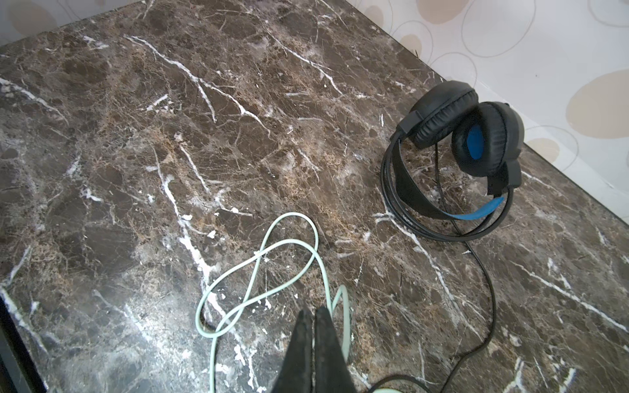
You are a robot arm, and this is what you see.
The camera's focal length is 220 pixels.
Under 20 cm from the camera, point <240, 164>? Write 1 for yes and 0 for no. 0
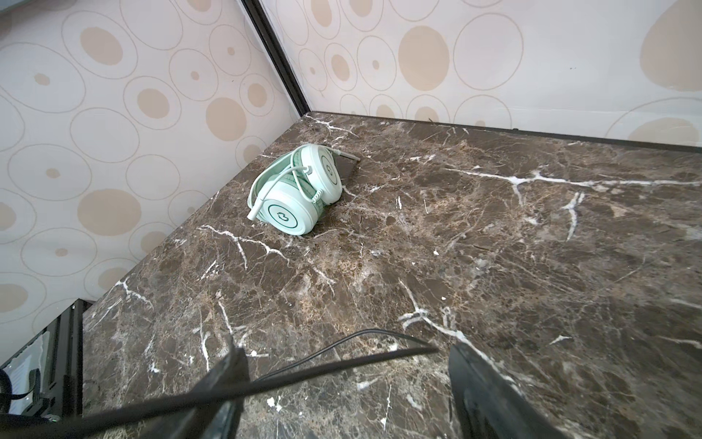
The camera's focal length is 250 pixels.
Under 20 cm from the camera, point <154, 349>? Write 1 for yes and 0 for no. 0
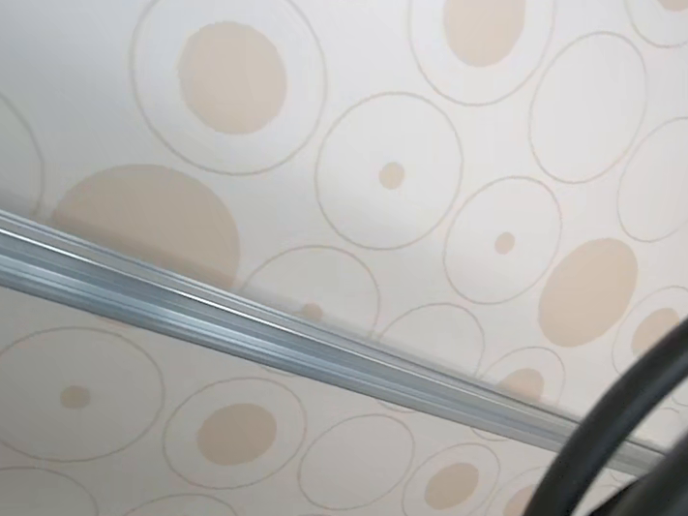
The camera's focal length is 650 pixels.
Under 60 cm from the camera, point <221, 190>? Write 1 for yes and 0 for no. 1
